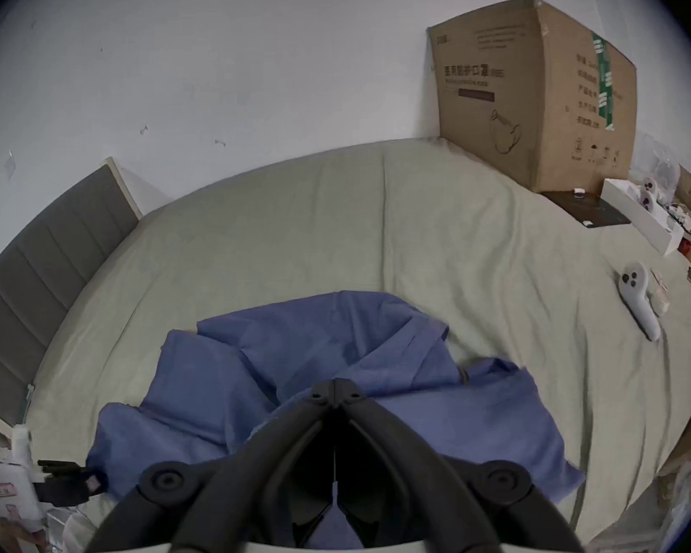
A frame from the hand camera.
Distance of the surface at (x=174, y=389) from the lens (inches)? Answer: 8.8 in
Work out how far the surface at (x=155, y=200) is from the camera's viewpoint. Measure in inches. Answer: 36.2 in
Depth estimate for the surface at (x=425, y=167), please. Measure in inches. Answer: 23.7 in
How far away from the viewer does the surface at (x=182, y=306) sit (inches)? Answer: 13.7 in
